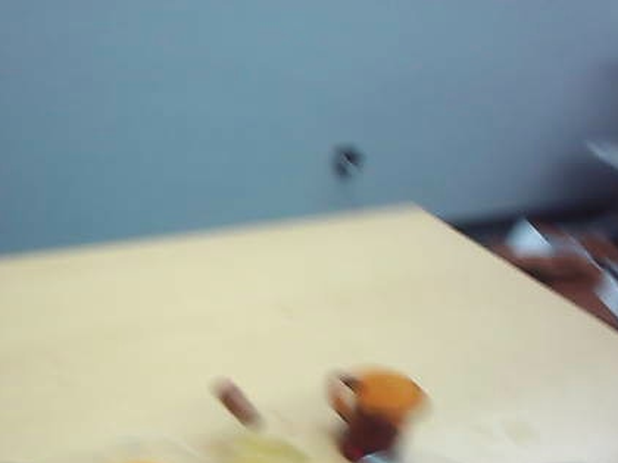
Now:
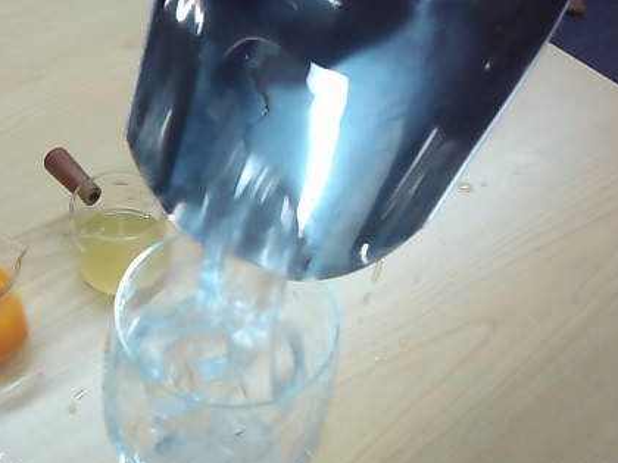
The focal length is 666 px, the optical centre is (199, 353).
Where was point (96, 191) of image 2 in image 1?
[261, 422]
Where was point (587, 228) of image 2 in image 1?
out of view
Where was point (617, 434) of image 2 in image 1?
out of view
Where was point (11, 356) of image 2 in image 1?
out of view
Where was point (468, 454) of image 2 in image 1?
out of view
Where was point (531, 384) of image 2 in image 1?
out of view
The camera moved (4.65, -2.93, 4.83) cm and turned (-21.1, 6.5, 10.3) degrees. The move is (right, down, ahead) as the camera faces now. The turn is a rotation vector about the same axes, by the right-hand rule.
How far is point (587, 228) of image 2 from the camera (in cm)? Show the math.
Match in image 1: out of view, so can't triangulate
Depth by eye ~ 50.0 cm
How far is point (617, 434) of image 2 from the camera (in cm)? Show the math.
Match in image 1: out of view, so can't triangulate
Depth by eye ~ 40.2 cm
